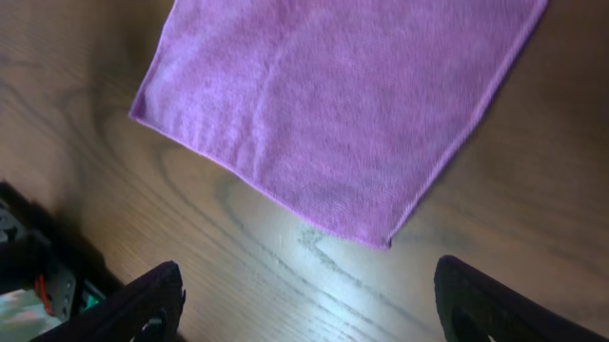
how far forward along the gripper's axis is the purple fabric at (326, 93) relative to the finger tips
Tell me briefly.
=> 15.6 centimetres.
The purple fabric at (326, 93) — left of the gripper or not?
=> no
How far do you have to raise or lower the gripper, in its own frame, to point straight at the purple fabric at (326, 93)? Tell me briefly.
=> A correction of 2.8 centimetres up.
